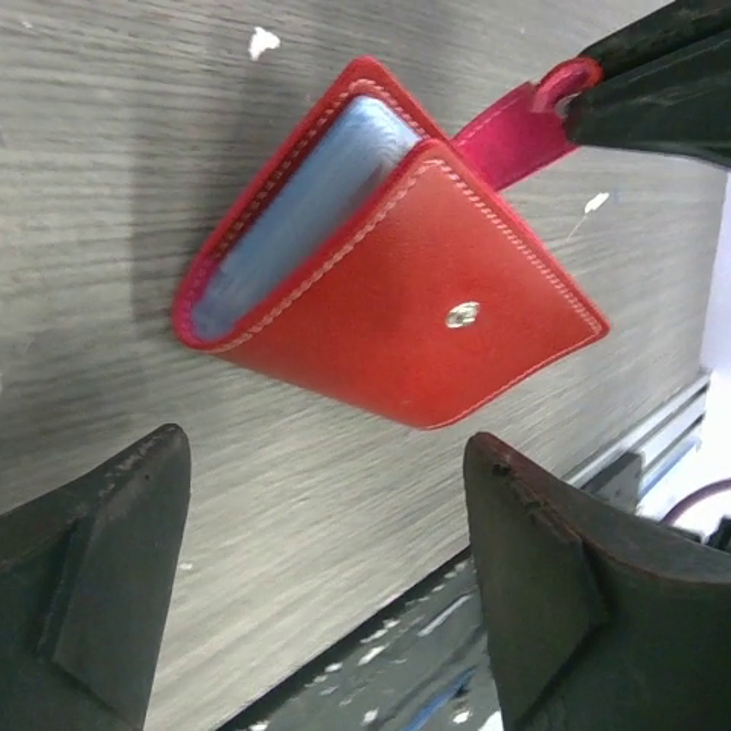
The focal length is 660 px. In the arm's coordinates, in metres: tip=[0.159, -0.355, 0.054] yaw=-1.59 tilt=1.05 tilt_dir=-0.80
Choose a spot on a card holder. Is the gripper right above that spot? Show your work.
Card holder: at (399, 311)
Spot straight below the gripper: (212, 418)
Offset right in the picture ≈ 0.022 m
Offset up in the picture ≈ 0.029 m
Picture right, in the arm's axes = (cos(yaw), sin(yaw)) = (cos(-1.59), sin(-1.59)) = (-0.019, -1.000)
Picture up, in the arm's axes = (-sin(yaw), cos(yaw)) = (1.000, -0.019)
Move = offset right × picture right + offset up × picture up = 0.022 × (-0.019, -1.000) + 0.029 × (1.000, -0.019) = (0.029, -0.023) m
New position = tip + move = (0.159, -0.355) + (0.029, -0.023) = (0.188, -0.378) m
Distance to move = √(0.029² + (-0.023)²) = 0.037 m
Lined up (within 0.02 m)? 0.037 ≥ 0.02, so no
